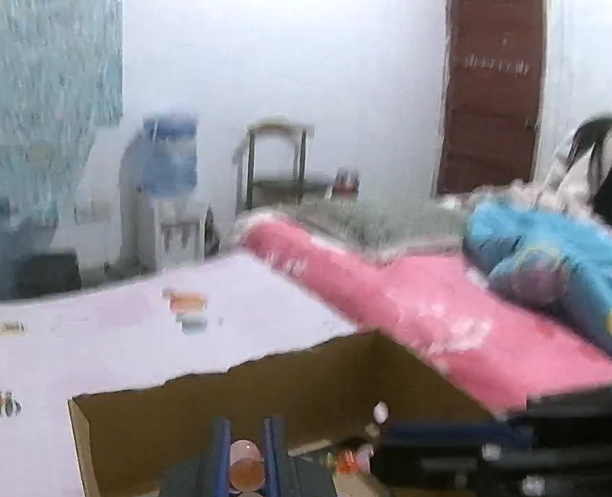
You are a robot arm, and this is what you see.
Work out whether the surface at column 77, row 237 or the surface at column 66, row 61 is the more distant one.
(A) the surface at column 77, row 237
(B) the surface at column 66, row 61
(A) the surface at column 77, row 237
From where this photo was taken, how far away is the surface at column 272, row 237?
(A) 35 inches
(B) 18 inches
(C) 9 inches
(A) 35 inches
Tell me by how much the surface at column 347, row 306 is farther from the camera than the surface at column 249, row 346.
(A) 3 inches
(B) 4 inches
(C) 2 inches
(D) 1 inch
(B) 4 inches
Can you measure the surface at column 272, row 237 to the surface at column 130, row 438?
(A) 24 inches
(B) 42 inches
(A) 24 inches
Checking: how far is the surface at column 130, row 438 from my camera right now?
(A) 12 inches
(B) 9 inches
(A) 12 inches
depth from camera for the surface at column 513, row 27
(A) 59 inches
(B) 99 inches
(B) 99 inches
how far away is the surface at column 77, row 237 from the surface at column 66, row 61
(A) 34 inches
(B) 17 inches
(A) 34 inches
